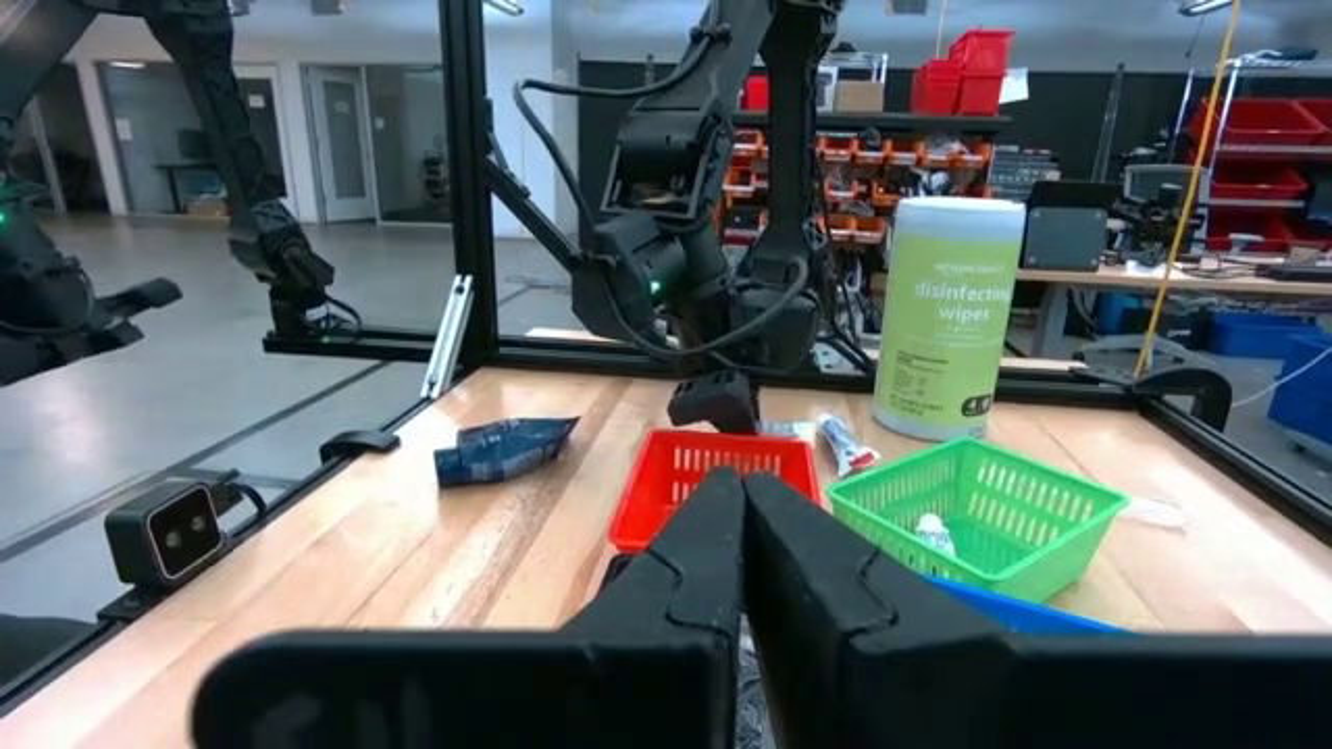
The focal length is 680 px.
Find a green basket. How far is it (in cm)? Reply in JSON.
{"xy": [1029, 517], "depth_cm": 45.3}
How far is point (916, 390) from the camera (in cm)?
61.7
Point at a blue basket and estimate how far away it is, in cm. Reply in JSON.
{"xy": [1043, 614], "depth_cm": 29.7}
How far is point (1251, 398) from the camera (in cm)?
325.0
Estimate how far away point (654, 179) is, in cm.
46.5
